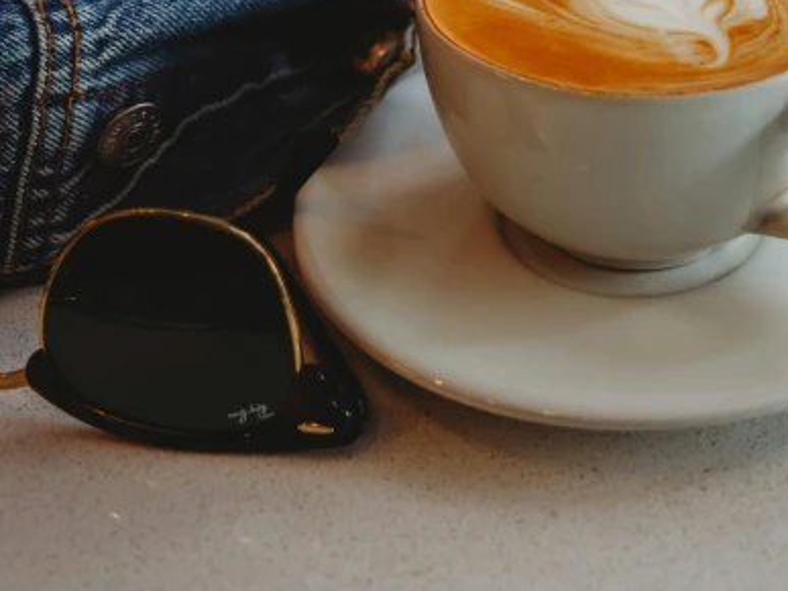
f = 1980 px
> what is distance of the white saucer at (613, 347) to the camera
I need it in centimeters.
The white saucer at (613, 347) sits about 41.4 cm away.
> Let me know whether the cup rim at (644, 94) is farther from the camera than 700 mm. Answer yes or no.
no
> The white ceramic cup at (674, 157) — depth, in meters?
Roughly 0.403 m from the viewpoint.
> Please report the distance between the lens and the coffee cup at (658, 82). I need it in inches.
Somewhere near 16.1 in.
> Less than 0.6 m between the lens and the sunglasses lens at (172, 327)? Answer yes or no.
yes
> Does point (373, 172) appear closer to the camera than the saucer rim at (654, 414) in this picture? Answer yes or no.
no
